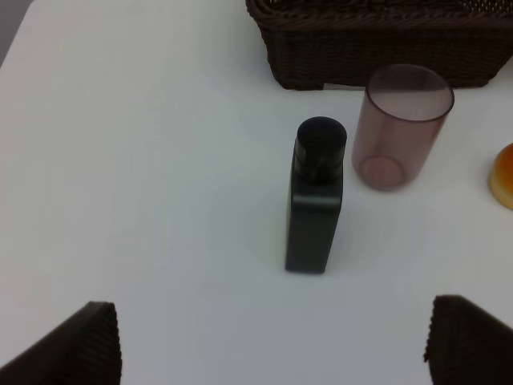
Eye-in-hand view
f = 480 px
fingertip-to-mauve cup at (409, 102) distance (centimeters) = 31.9
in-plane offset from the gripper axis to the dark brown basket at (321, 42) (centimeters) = right by 5.5, up by 2.9
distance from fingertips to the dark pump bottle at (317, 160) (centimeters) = 18.4
